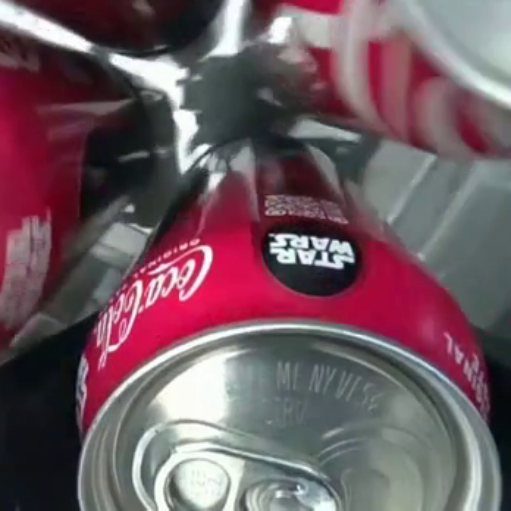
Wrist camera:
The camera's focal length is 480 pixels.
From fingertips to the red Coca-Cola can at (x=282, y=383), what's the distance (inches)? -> 2.3 in
